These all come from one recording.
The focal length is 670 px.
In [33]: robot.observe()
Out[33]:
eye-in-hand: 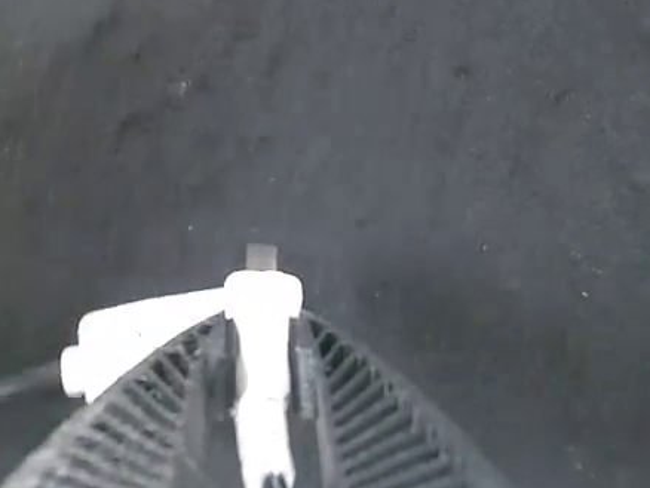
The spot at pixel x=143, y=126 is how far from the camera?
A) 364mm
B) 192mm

B

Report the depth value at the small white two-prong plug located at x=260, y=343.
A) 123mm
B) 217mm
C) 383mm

A

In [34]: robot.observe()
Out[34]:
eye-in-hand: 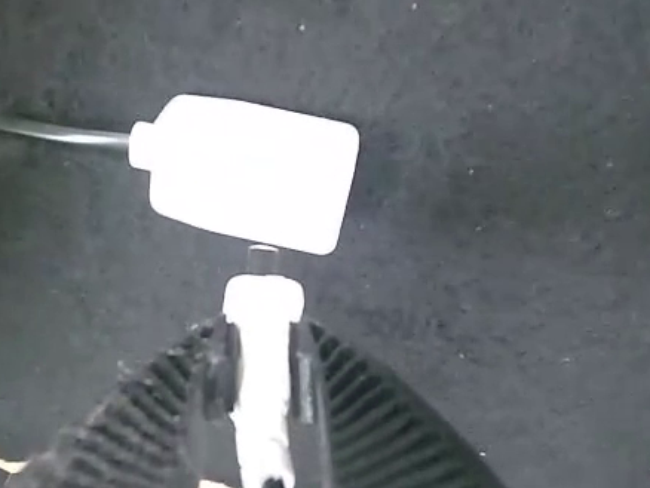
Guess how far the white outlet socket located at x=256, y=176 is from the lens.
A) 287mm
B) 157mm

B

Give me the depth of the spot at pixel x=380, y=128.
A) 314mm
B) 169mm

B

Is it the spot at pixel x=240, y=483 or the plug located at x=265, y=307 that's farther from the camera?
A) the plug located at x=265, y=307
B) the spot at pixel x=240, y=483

B

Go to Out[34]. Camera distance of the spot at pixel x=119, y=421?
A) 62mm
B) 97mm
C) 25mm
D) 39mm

B

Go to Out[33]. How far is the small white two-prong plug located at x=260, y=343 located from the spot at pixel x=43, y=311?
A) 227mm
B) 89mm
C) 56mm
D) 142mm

B

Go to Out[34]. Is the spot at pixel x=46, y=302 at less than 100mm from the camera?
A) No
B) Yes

A

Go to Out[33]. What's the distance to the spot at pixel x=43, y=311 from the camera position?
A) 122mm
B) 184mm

B

